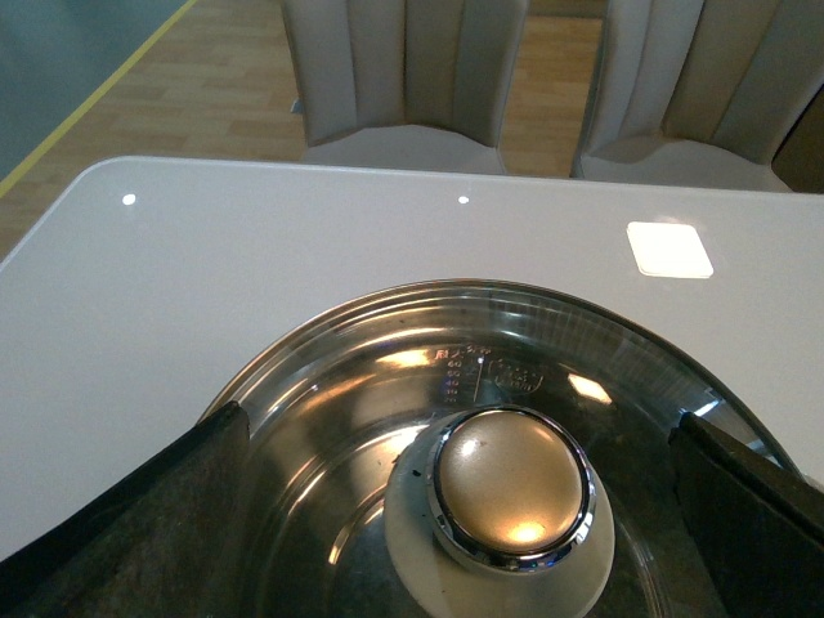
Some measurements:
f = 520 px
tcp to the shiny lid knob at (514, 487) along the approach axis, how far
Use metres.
It's 0.012 metres.

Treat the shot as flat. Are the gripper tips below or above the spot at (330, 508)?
In the shot, the gripper tips are above the spot at (330, 508).

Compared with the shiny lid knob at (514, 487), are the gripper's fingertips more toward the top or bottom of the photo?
The gripper's fingertips are closer to the top edge than the shiny lid knob at (514, 487).

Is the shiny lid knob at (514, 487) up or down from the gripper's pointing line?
Shift down.

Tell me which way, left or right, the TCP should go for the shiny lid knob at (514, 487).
I'd say right.

